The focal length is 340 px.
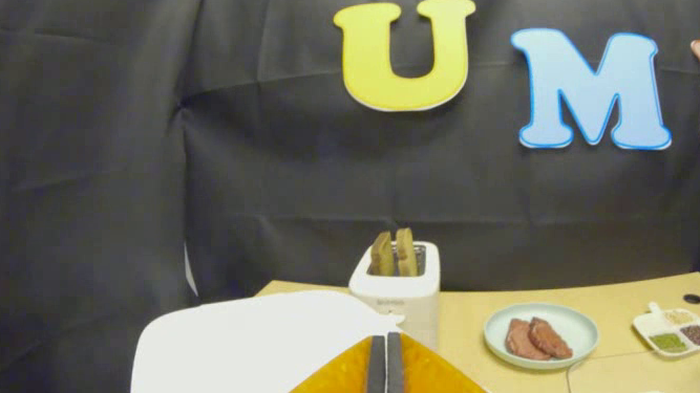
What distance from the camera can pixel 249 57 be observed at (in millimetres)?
852

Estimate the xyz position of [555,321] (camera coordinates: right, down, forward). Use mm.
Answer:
(409, 291, 541)

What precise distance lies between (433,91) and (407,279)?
48.9 cm

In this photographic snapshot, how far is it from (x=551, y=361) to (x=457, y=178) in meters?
0.490

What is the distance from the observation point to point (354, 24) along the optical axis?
75.7 centimetres

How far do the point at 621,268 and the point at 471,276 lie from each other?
16.33 inches

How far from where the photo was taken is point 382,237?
2.013ft

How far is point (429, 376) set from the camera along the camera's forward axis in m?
0.091

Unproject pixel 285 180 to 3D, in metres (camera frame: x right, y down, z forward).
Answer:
(-0.169, -0.047, 0.866)

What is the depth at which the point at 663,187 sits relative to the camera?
22.12 inches

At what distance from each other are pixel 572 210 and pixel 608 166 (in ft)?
0.499

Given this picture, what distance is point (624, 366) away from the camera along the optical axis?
346 millimetres

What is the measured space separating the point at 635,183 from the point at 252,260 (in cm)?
106.3

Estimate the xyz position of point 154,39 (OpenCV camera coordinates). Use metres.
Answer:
(-0.596, -0.524, 0.773)

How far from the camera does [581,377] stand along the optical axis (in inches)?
14.44

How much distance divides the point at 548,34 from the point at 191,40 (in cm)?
104.1

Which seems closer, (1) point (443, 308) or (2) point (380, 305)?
(2) point (380, 305)

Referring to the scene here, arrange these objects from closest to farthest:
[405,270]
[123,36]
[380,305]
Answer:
[380,305]
[405,270]
[123,36]

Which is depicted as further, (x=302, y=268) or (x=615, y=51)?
(x=302, y=268)

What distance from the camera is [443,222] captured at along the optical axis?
76.7cm

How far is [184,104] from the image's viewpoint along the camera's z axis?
938 mm

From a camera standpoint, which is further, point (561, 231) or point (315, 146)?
point (315, 146)

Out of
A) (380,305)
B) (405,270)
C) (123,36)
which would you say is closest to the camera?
(380,305)
